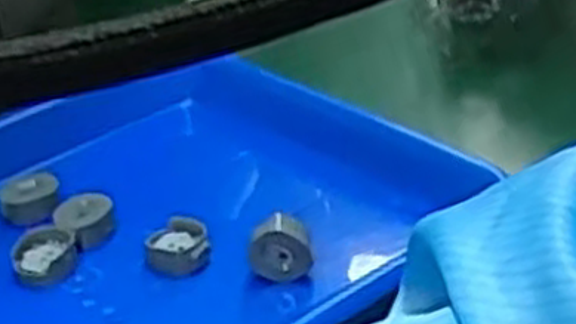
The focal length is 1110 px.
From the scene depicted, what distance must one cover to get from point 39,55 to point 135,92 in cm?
97.2

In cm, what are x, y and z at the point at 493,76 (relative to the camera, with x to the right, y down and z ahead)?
(12.1, -5.0, 64.8)

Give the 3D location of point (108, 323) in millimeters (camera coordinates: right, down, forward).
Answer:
(-74, 66, 465)

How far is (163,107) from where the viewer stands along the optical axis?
63.9 centimetres

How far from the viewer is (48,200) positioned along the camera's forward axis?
0.55 m

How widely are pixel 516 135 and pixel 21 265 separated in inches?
12.22

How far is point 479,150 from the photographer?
2.168 ft

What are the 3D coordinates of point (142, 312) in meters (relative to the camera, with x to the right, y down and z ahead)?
(-0.061, 0.063, 0.471)

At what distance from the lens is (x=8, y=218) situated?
21.37 inches

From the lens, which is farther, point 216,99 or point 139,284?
point 216,99

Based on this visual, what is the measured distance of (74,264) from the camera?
19.64 inches

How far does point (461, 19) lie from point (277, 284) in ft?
0.83

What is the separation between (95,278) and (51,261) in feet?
0.07

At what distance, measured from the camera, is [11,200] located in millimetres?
545

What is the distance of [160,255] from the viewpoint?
1.628ft

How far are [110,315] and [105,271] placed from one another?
0.03 metres

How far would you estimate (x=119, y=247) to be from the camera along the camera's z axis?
20.14 inches

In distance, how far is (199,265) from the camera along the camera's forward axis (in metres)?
0.49

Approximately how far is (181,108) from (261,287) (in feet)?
0.61
